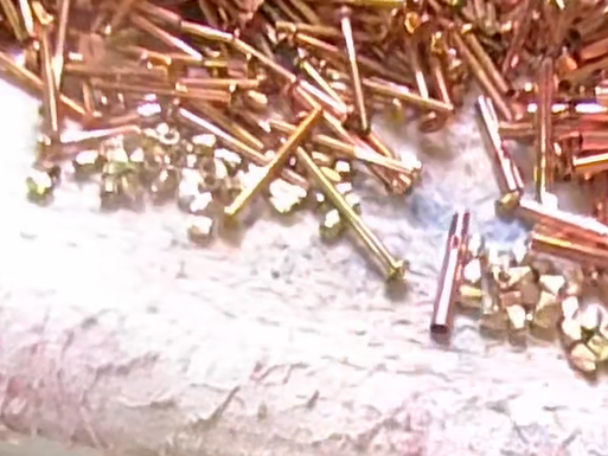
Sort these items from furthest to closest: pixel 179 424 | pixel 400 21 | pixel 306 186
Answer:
1. pixel 400 21
2. pixel 306 186
3. pixel 179 424

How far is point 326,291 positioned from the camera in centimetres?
28.2

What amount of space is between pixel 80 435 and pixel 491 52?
26.7 centimetres

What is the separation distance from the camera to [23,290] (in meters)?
0.256

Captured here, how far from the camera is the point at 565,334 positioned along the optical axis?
0.915ft

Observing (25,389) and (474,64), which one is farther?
(474,64)

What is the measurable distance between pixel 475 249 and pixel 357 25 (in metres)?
0.142

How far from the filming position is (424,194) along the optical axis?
325 mm

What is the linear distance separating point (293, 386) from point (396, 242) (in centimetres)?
8.2

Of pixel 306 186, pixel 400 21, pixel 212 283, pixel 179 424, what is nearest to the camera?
pixel 179 424

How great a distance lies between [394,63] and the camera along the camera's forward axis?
377mm

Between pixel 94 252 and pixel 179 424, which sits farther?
pixel 94 252

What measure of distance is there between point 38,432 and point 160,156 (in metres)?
0.120

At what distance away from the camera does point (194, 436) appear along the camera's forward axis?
0.781 feet

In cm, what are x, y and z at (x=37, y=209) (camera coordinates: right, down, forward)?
(-10.5, -0.7, 29.1)

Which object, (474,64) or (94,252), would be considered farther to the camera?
(474,64)

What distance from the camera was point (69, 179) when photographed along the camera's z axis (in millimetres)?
302

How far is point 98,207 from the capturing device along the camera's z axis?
29.7cm

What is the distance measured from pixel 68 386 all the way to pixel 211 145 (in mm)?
119

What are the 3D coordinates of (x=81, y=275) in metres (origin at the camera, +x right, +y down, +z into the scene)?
(-0.081, 0.017, 0.267)

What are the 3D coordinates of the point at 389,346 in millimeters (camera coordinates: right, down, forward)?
(31, 43, 267)

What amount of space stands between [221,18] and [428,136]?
0.123m

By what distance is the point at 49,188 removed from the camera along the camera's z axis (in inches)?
11.55
